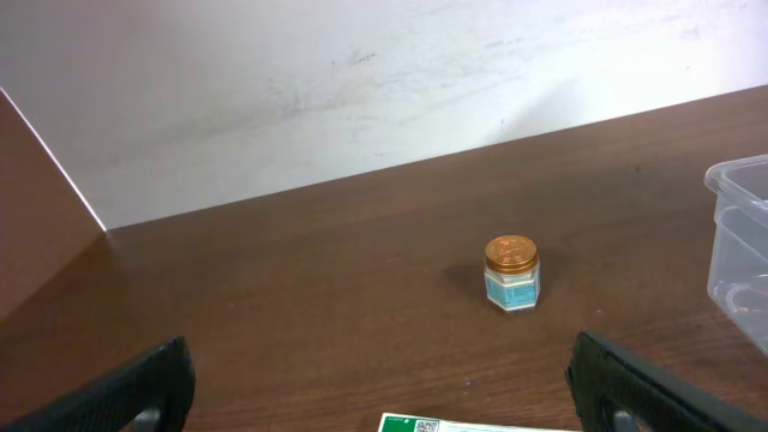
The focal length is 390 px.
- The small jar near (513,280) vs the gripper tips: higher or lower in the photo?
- higher
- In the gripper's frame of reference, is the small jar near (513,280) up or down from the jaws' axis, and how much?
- down by 103 mm
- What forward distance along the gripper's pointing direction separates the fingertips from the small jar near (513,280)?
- around 177 mm
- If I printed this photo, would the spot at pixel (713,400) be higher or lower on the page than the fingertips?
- lower
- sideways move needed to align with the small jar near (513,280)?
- right by 98 mm
